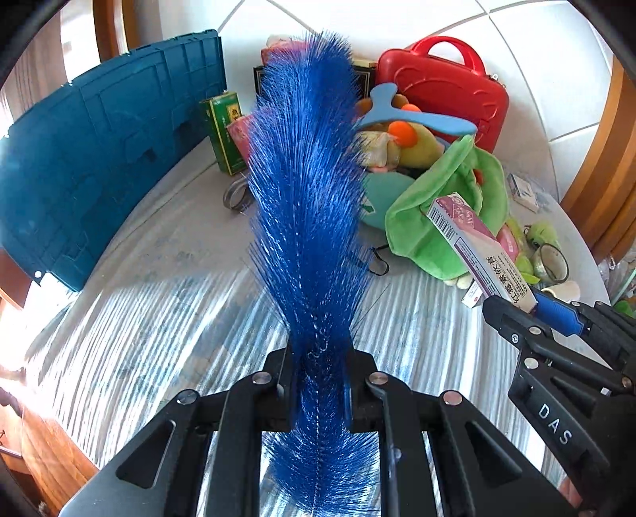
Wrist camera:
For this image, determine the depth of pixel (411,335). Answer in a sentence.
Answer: Pixel (411,335) sits about 10.4 inches away.
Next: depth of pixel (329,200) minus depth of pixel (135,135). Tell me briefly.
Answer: Close to -7.6 inches.
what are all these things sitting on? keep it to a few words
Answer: a shiny silvery-white covered table
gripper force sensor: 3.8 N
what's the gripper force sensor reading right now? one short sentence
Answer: the gripper force sensor reads 3.8 N.
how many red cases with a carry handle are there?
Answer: just one
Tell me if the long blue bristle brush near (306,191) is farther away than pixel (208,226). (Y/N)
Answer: N.
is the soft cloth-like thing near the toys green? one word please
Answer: yes
